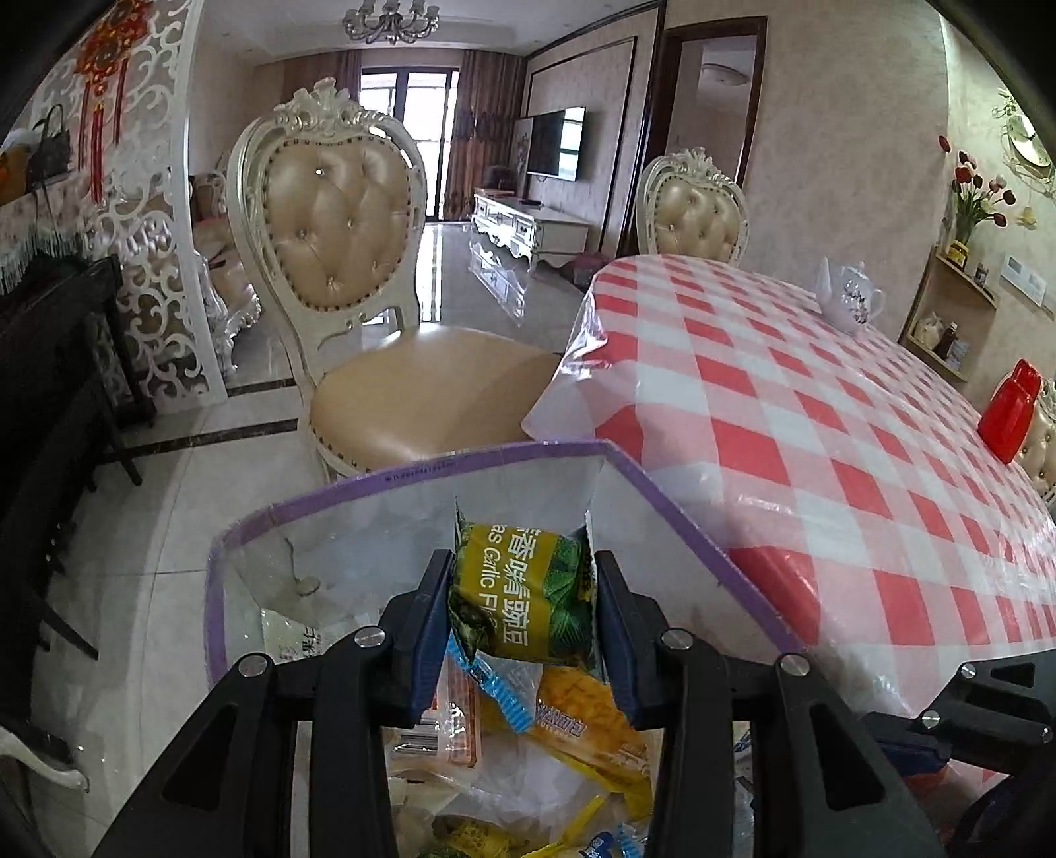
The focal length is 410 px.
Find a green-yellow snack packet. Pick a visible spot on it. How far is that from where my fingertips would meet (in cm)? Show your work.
Where the fingertips would meet: pixel (521, 562), depth ~ 13.1 cm
Green-yellow snack packet: pixel (522, 588), depth ~ 9.8 cm
Forward = object depth - fingertip depth = 9.8 - 13.1 = -3.3 cm
Right of the fingertips ~ 0.0 cm
Down from the fingertips ~ -0.2 cm
Distance = sqrt(forward**2 + right**2 + down**2) = sqrt((-3.3)**2 + 0.0**2 + (-0.2)**2) = 3.3 cm
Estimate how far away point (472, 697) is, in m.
0.19
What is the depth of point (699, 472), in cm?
22.1
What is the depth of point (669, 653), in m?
0.07
